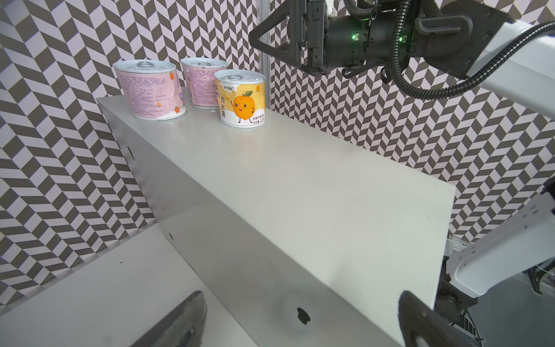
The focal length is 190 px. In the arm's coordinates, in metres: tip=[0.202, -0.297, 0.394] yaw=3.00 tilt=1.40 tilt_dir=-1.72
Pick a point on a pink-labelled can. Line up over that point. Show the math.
Pink-labelled can: at (149, 81)
Going straight down, the gripper lands at: (293, 329)
Error right in the picture ≈ -0.204 m
Error up in the picture ≈ 0.251 m
Picture right, in the arm's axes = (cos(yaw), sin(yaw)) = (cos(3.00), sin(3.00)) = (-0.990, 0.141)
Picture up, in the arm's axes = (-sin(yaw), cos(yaw)) = (-0.141, -0.990)
Move = error right · picture right + error up · picture up = -0.204 · (-0.990, 0.141) + 0.251 · (-0.141, -0.990) = (0.167, -0.277) m
New position = tip + move = (0.202, -0.297) + (0.167, -0.277) = (0.369, -0.574) m
Length of the move = √(0.167² + (-0.277)²) = 0.323 m
Lined up to begin with (within 0.02 m)? 0.323 ≥ 0.02, so no
